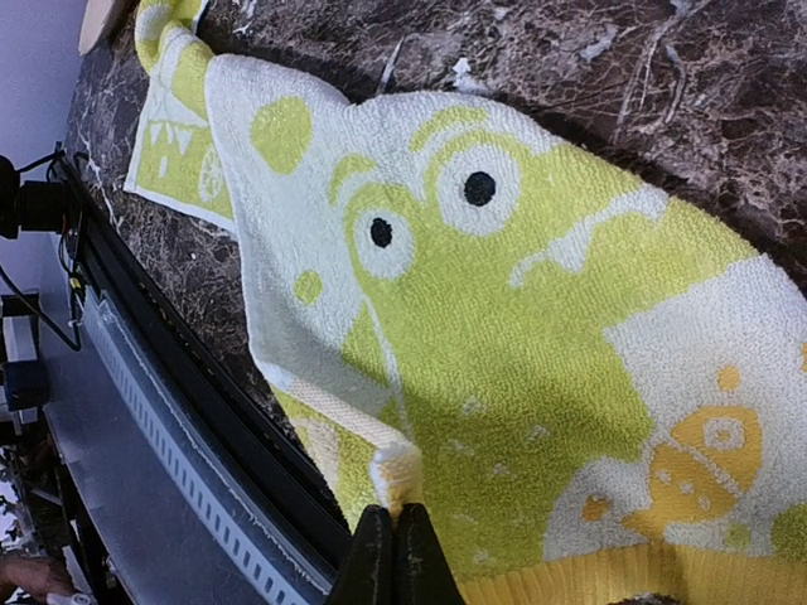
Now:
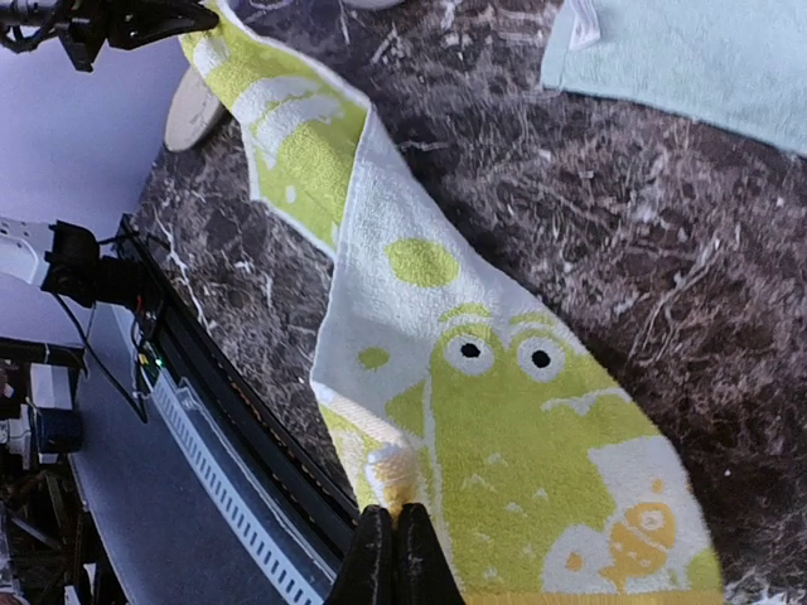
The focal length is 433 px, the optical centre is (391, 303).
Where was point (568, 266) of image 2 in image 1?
[500, 11]
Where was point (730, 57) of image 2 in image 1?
out of view
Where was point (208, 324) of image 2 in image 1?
[117, 222]
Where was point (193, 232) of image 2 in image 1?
[104, 130]
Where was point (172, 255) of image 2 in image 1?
[89, 163]
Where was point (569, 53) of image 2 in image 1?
out of view
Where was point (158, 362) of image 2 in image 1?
[85, 281]
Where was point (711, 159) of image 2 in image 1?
out of view
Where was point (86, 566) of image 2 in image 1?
[71, 522]
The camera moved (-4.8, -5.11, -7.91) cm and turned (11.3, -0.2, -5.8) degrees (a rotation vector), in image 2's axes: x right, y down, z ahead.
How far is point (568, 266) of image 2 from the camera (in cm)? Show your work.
Same point in image 1: (500, 11)
Lens distortion: too large to triangulate
Estimated depth ≈ 22.0 cm
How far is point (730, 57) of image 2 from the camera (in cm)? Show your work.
Same point in image 1: out of view, so can't triangulate
Estimated depth ≈ 16.7 cm
